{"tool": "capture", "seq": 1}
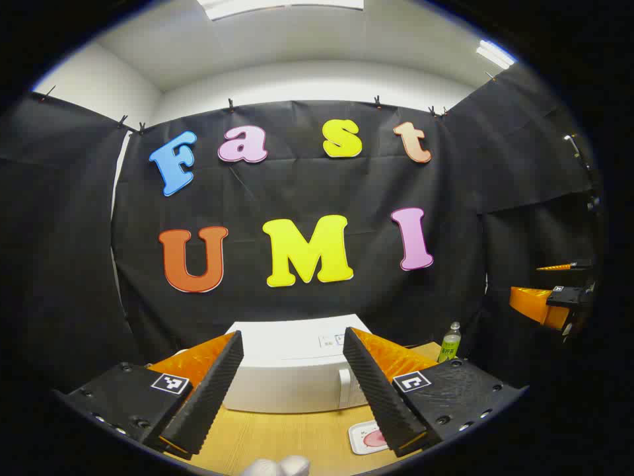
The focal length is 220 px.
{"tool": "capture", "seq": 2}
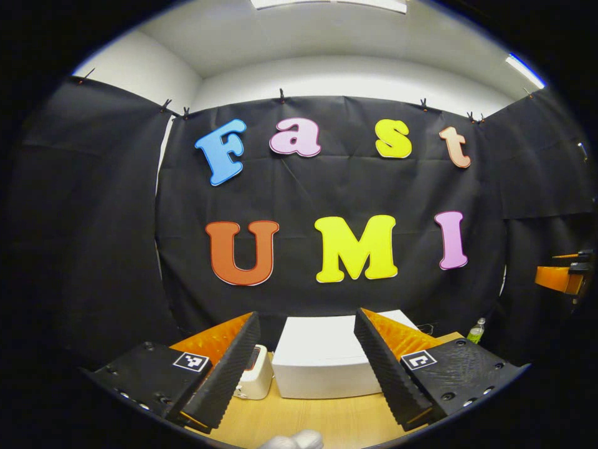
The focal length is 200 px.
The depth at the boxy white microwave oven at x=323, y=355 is 36.4 centimeters.
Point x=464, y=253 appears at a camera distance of 69.4 centimeters.
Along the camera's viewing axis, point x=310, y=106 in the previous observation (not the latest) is 86.2 centimeters out.
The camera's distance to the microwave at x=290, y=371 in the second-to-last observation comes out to 34.5 centimeters.
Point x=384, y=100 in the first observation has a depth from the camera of 93.0 centimeters.
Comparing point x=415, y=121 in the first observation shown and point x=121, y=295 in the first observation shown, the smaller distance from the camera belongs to point x=121, y=295 in the first observation shown.
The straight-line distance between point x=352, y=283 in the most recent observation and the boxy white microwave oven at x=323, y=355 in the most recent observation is 41.9 centimeters.
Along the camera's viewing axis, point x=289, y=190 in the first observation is 82.4 centimeters out.
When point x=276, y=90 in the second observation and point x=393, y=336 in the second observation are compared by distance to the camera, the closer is point x=393, y=336 in the second observation.
